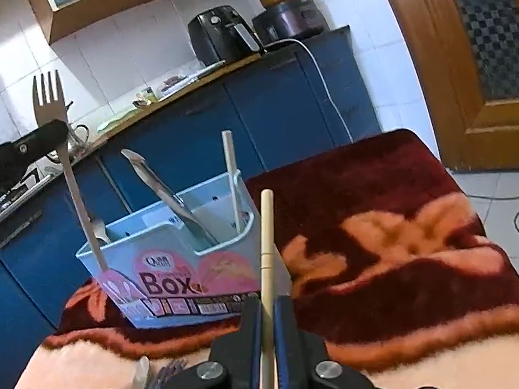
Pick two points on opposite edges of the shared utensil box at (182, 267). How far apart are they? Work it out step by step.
Real size ≈ 12.8 cm
Opposite edges: (153, 203), (206, 321)
Size in pixels = √((206 − 153)² + (321 − 203)²) = 129 px
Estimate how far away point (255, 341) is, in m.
0.093
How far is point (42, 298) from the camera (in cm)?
71.8
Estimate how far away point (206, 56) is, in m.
1.252
